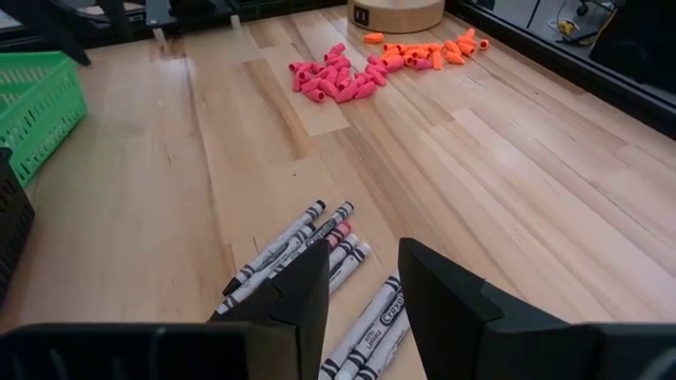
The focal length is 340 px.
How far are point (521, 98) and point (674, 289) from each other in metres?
0.213

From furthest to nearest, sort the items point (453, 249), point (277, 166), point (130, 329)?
point (277, 166), point (453, 249), point (130, 329)

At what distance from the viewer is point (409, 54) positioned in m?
0.402

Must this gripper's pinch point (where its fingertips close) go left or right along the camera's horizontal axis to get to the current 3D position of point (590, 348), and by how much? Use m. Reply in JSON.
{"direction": "right", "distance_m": 0.018}

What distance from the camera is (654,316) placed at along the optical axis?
0.193m

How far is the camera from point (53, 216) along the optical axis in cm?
25.7

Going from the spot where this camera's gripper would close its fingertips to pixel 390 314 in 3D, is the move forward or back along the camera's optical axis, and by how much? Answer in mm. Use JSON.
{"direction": "forward", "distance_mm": 84}

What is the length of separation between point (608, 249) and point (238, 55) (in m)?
0.429

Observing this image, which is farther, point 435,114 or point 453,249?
point 435,114

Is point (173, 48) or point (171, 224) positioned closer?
point (171, 224)

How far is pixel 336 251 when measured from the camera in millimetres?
224

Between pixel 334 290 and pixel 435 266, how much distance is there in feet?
0.445

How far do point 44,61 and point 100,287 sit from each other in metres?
0.255

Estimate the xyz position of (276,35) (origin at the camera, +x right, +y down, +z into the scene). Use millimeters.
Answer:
(-82, -218, 476)

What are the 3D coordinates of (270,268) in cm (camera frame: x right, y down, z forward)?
(-4.1, 4.8, 21.6)

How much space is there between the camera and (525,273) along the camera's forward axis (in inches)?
8.41

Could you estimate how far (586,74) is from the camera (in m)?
0.356

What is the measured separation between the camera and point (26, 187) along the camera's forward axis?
27.9 centimetres

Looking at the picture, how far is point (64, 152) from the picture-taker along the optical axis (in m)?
0.310

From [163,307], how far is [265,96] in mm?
238

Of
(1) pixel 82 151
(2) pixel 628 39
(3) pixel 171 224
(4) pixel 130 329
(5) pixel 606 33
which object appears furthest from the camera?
(5) pixel 606 33

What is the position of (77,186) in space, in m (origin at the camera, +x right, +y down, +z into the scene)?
(-0.211, -0.005, 0.279)

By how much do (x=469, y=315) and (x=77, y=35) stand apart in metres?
0.576

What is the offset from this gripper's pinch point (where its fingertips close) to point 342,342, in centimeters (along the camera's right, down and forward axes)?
(-0.7, 6.3, 7.5)

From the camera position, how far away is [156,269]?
22.3 cm

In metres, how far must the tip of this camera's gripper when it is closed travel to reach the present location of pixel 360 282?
0.111

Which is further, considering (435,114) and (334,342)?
(435,114)
